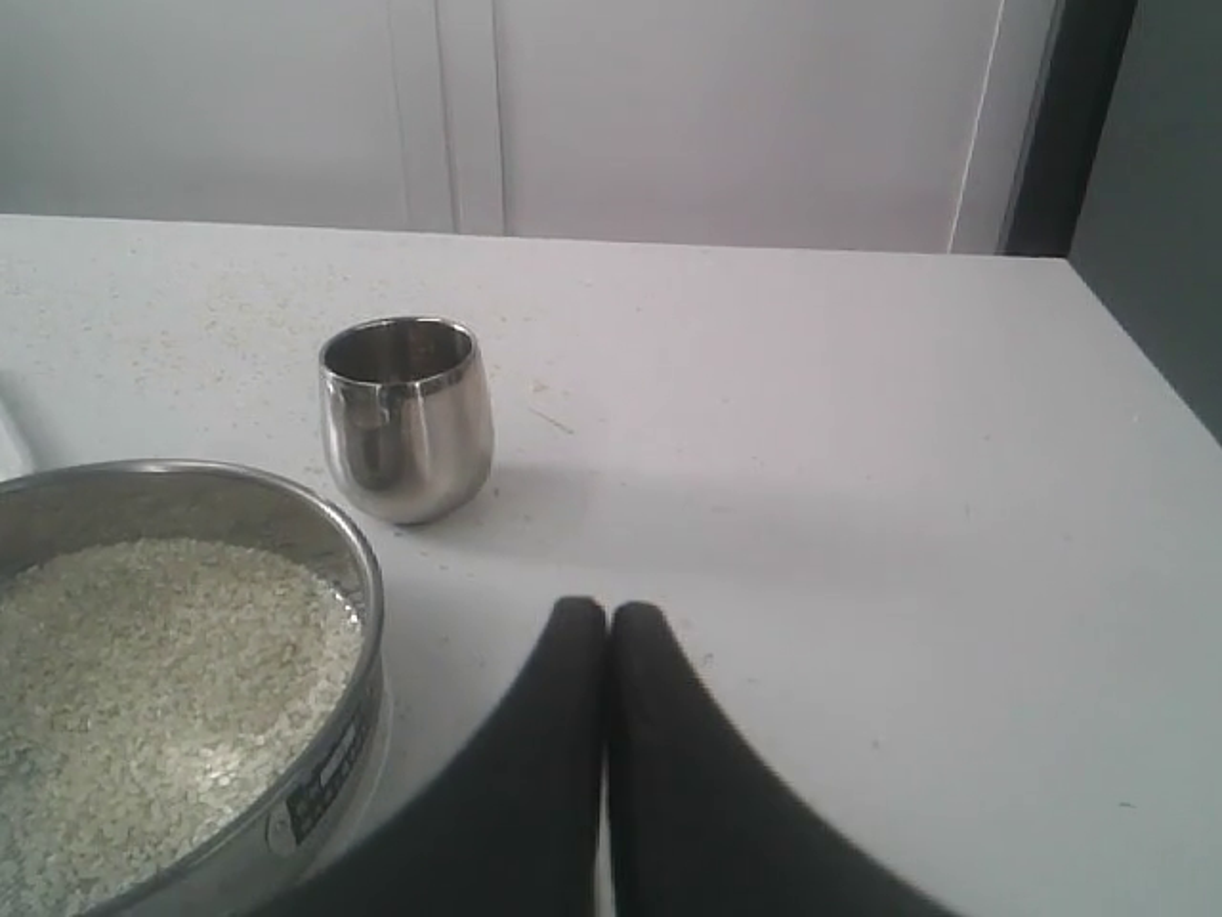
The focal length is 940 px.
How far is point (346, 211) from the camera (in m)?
1.119
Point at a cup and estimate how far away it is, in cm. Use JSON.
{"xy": [403, 419], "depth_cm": 38.4}
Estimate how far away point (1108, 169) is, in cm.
99.8
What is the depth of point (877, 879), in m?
0.065
